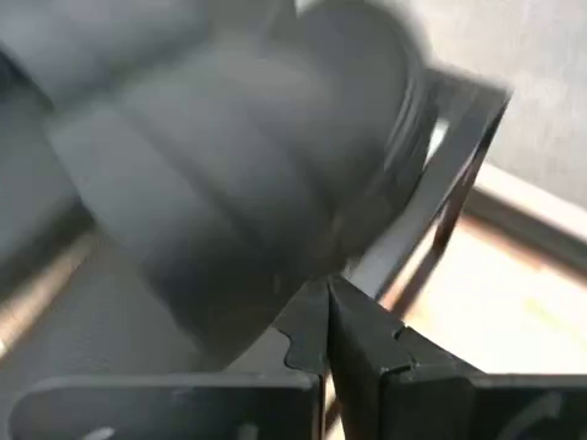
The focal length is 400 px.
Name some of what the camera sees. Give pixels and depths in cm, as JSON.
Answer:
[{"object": "slides", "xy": [201, 183], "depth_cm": 12.5}]

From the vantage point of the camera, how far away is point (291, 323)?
0.247ft

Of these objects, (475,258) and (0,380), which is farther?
(475,258)

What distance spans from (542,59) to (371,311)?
1.59 metres

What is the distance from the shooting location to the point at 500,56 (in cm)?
137.1

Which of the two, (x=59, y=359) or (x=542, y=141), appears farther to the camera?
(x=542, y=141)

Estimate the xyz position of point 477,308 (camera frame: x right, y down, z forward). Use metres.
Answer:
(0.130, 0.063, 0.281)

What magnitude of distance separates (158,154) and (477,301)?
0.807 ft

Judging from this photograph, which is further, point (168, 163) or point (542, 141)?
point (542, 141)

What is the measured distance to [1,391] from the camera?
13.9 centimetres

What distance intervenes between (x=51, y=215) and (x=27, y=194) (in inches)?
0.73

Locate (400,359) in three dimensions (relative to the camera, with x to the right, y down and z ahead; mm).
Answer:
(17, 22, 62)

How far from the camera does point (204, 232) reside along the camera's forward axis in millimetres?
122

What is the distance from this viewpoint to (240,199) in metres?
0.12

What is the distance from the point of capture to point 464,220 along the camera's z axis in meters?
0.31

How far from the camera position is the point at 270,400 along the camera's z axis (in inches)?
1.39

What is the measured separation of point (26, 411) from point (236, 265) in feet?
0.29

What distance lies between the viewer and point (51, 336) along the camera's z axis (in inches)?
5.88
